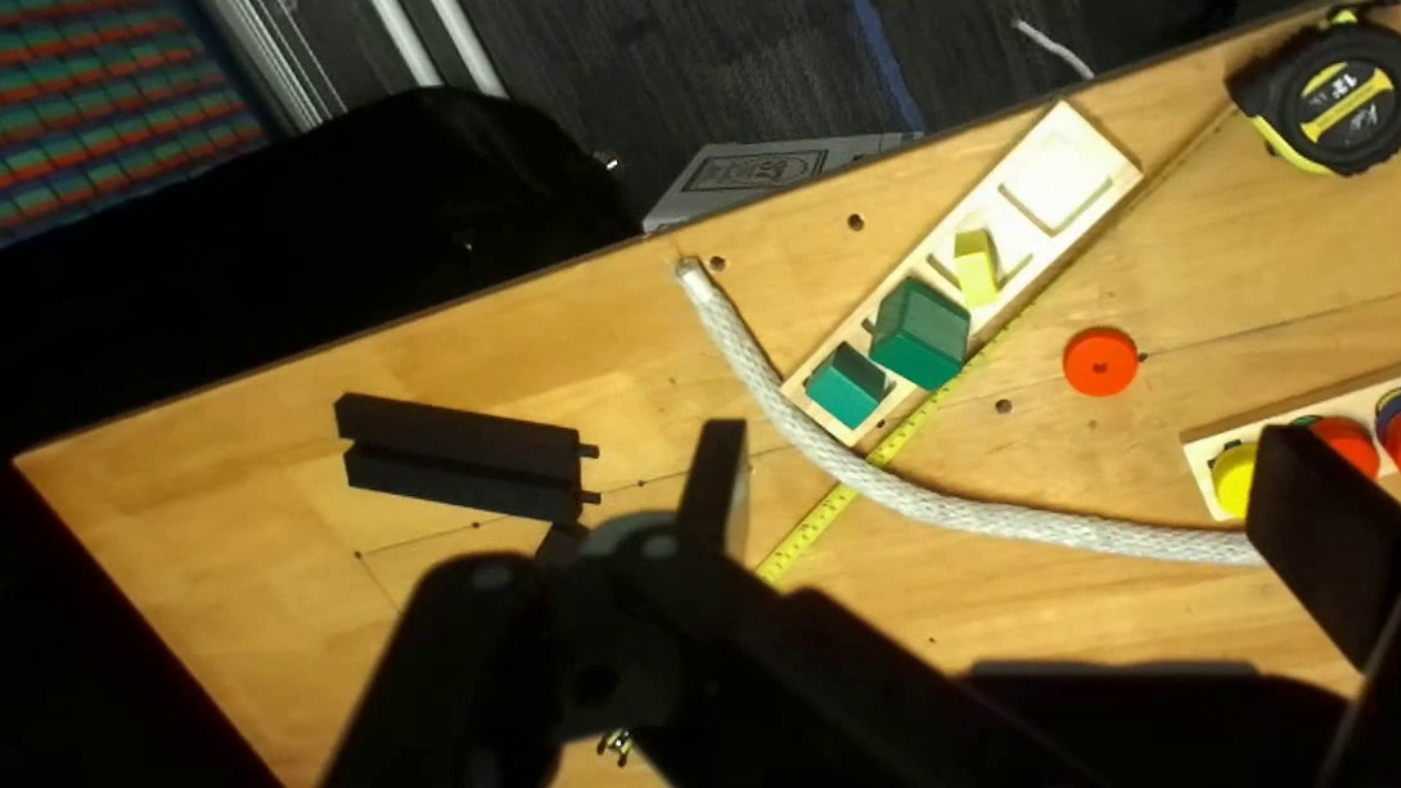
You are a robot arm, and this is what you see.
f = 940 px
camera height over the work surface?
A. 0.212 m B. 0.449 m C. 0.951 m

B

